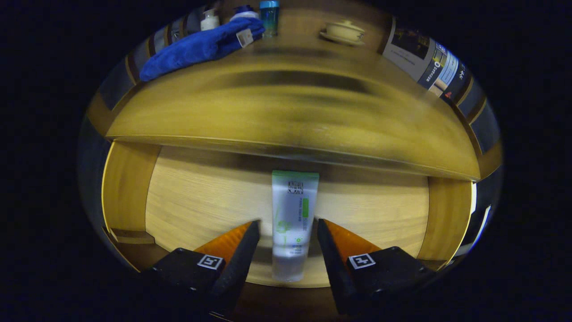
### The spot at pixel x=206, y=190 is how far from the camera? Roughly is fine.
6 in

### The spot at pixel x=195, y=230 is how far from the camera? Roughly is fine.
5 in

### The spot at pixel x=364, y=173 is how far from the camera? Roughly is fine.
6 in

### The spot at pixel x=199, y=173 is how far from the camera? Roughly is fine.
6 in

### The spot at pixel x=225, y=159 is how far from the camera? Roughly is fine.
6 in

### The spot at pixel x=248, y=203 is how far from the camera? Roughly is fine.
6 in

